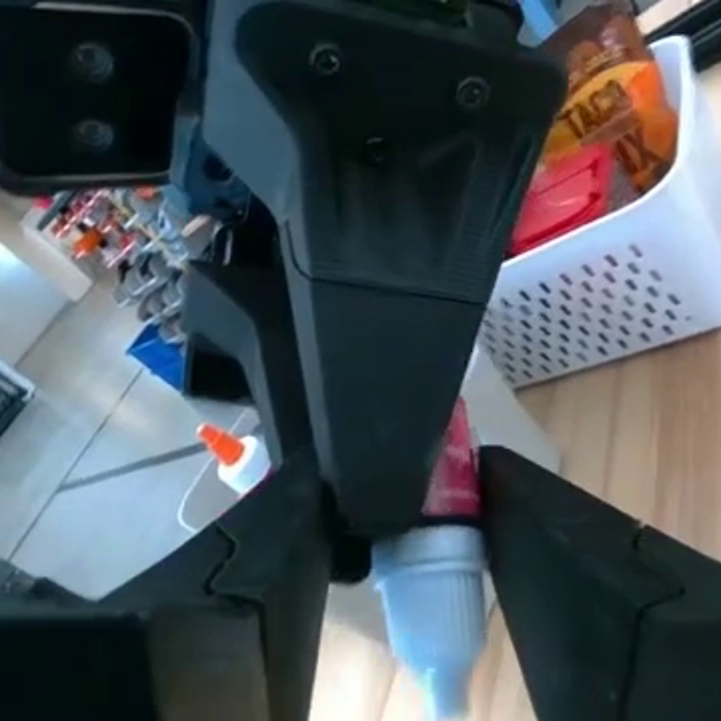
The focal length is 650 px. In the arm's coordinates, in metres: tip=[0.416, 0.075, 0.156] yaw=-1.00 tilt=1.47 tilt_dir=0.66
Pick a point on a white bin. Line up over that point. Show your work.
White bin: pixel (631, 287)
Going straight down, the gripper lands at: (409, 479)
Error right in the picture ≈ 0.065 m
Error up in the picture ≈ 0.185 m
Picture right, in the arm's axes = (cos(yaw), sin(yaw)) = (cos(-1.00), sin(-1.00)) = (0.540, -0.841)
Picture up, in the arm's axes = (-sin(yaw), cos(yaw)) = (0.841, 0.540)
Move = error right × picture right + error up × picture up = 0.065 × (0.540, -0.841) + 0.185 × (0.841, 0.540) = (0.191, 0.045) m
New position = tip + move = (0.416, 0.075) + (0.191, 0.045) = (0.607, 0.120) m
Distance to move = √(0.191² + 0.045²) = 0.196 m
Lined up to begin with (within 0.02 m)? 0.196 ≥ 0.02, so no
